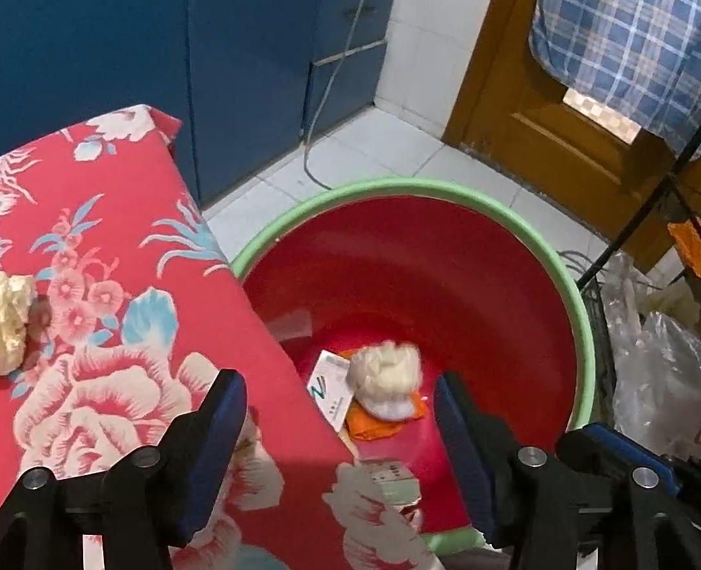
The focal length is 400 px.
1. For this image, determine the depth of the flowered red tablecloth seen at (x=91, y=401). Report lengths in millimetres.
142 millimetres, roughly.
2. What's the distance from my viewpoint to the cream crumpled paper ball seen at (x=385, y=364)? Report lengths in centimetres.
40.2 centimetres from the camera.
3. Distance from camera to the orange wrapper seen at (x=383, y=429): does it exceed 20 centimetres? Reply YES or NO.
YES
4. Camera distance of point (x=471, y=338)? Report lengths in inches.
Estimated at 14.7 inches.
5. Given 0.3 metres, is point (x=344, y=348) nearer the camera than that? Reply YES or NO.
NO
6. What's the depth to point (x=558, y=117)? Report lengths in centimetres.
About 101.5 centimetres.
